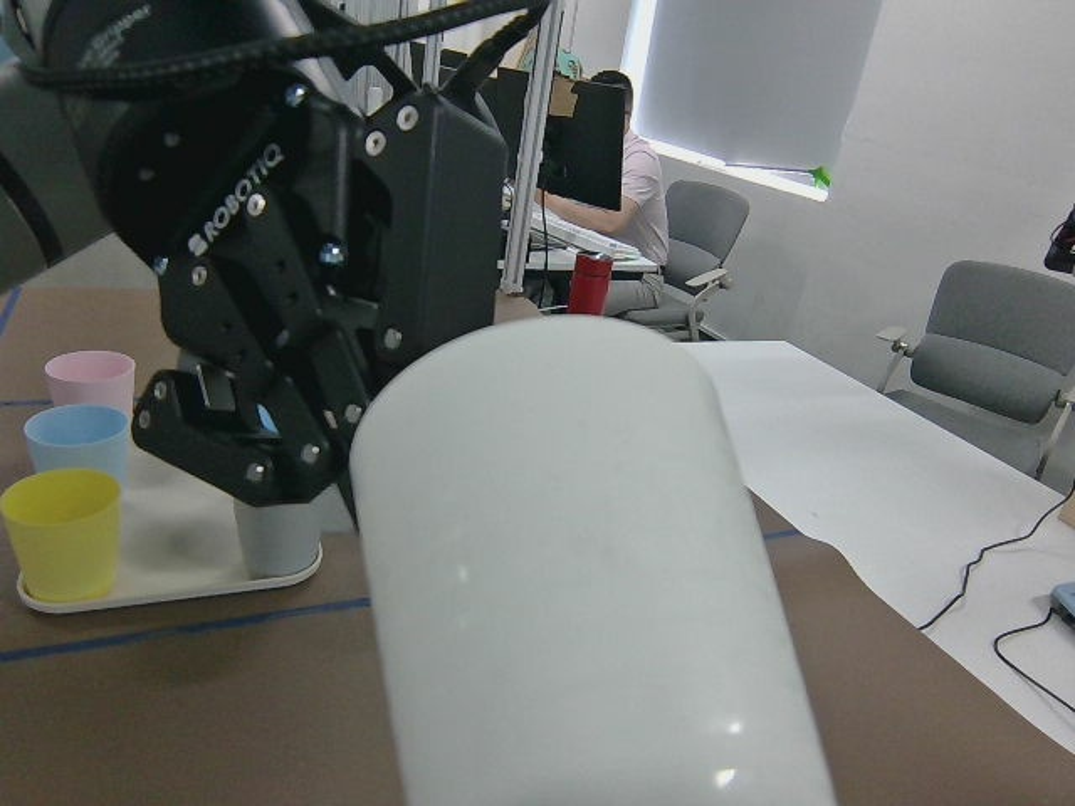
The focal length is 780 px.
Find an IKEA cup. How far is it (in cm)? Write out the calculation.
Position in the image: (61, 512)
Edge pixels: (60, 469), (60, 601)
Size in pixels = 601 − 469 = 132 px
True size ≈ 9.8 cm
Depth = focal length × true size / size in pixels = 780 × 9.8 / 132 = 57.9 cm
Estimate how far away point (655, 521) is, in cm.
12.1
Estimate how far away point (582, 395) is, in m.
0.130
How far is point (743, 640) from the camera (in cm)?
11.6
